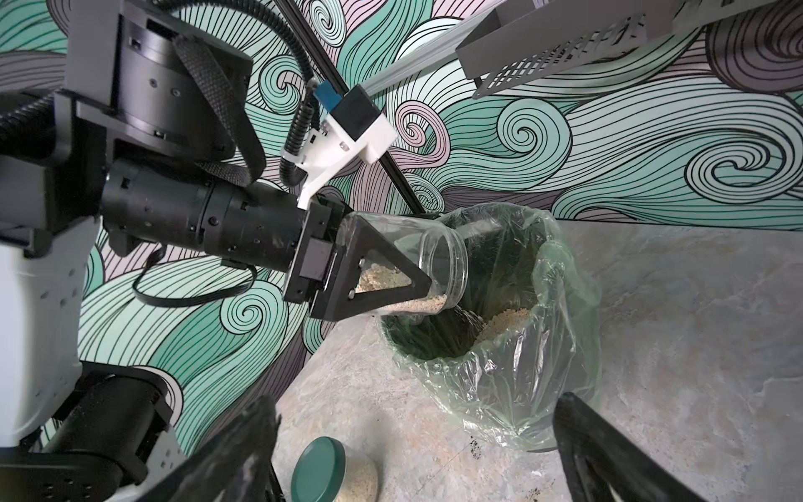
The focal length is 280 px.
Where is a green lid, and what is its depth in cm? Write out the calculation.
Pixel: (319, 473)
Opposite edges: (294, 469), (344, 469)
Apparent size = 344 - 294 = 50 px
Real size ≈ 7.2 cm
Depth = focal length × real size / apparent size = 280 × 7.2 / 50 = 40.3 cm
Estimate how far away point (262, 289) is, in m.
0.706
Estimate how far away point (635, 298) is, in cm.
42.8
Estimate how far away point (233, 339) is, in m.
0.681
